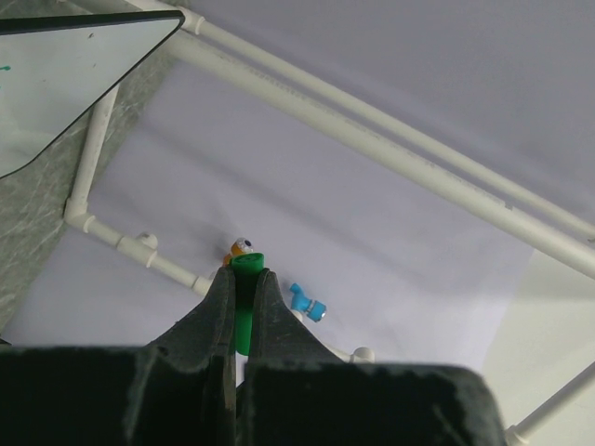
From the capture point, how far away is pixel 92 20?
0.767 ft

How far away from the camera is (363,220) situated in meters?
0.875

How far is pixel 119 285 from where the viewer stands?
0.745 m

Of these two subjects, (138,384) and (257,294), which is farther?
(257,294)

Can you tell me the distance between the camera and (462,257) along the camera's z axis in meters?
0.902

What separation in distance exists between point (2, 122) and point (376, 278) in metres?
0.724

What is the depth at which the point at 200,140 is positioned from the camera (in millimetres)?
843

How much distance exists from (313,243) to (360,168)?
0.197 meters

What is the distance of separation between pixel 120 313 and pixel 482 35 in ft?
2.559

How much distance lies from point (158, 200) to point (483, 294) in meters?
0.726

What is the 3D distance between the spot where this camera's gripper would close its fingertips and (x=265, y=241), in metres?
0.685

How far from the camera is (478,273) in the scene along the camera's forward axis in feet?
2.967

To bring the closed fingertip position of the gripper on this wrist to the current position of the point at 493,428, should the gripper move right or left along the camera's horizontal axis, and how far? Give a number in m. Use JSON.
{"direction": "right", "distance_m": 0.033}

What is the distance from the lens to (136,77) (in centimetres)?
69.5

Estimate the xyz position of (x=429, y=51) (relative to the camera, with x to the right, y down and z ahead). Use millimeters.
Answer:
(216, -282, 675)

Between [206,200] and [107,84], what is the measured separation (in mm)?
456

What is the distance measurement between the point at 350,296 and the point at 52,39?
28.63 inches

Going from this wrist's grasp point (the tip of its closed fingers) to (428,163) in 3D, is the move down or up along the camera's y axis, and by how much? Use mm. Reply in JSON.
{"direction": "up", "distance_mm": 75}

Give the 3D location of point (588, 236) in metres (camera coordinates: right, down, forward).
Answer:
(0.536, 0.025, 0.773)

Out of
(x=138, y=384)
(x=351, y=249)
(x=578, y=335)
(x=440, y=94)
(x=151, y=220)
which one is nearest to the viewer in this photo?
(x=138, y=384)

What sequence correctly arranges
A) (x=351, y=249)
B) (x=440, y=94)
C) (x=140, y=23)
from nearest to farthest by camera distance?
(x=140, y=23) → (x=440, y=94) → (x=351, y=249)

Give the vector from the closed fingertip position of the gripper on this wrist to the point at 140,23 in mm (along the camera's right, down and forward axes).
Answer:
(-96, -163, 133)

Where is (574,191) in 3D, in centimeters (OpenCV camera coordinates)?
(52.2, -5.9, 79.3)

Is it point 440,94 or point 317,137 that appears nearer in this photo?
point 440,94

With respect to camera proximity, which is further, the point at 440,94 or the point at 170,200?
the point at 170,200

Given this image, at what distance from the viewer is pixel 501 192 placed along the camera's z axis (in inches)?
30.97

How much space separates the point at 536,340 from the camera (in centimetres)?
91.6
